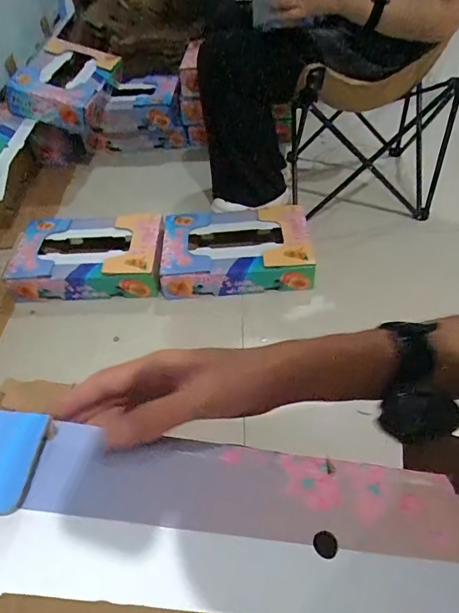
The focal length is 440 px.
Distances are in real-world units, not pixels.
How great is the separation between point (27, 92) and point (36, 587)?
1497mm

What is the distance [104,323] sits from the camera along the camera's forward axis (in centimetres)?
111.8

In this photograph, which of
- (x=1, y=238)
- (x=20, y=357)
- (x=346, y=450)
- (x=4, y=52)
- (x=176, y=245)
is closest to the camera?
(x=346, y=450)

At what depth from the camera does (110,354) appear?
3.548 feet

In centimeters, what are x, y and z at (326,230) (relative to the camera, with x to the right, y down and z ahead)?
(27.1, -21.0, 121.1)

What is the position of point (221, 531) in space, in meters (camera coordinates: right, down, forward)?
(-0.005, 0.129, 0.250)

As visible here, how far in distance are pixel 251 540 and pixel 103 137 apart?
1606mm

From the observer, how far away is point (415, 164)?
1484 mm

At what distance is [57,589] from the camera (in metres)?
0.218

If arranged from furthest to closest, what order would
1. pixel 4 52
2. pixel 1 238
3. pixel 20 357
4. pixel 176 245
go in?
1. pixel 4 52
2. pixel 1 238
3. pixel 176 245
4. pixel 20 357

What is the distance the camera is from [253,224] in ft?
3.997

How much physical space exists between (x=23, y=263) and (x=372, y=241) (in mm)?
968

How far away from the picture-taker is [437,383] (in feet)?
1.250

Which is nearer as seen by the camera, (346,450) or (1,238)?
(346,450)

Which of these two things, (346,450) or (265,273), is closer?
(346,450)

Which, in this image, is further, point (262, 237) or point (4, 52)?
point (4, 52)

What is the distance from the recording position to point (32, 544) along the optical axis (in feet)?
0.750

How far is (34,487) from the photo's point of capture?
0.815 feet

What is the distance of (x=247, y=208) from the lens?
1.258m

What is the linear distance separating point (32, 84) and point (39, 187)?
0.327m

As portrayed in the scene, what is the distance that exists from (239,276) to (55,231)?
0.560 meters

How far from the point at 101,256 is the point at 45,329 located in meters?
0.242

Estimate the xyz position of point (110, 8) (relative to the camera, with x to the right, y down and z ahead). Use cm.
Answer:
(-46.8, -116.8, 171.2)
